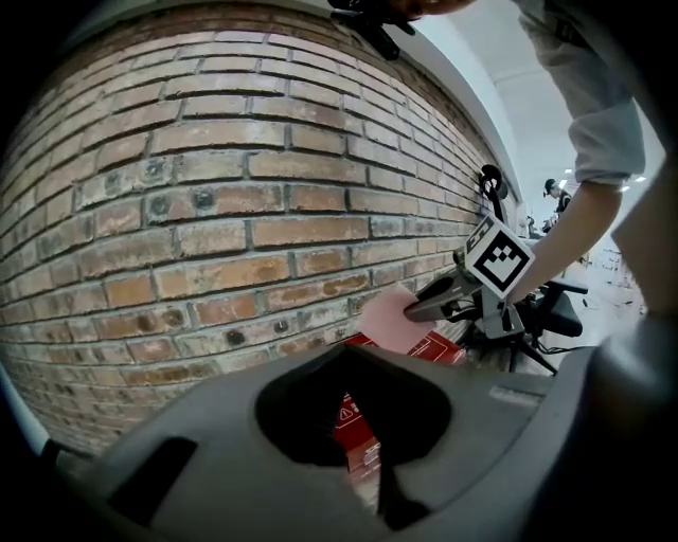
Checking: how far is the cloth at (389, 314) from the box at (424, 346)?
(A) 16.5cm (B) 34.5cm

(A) 16.5cm

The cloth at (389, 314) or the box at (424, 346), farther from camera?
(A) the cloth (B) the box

(B) the box

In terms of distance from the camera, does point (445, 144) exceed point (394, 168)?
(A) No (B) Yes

(B) Yes

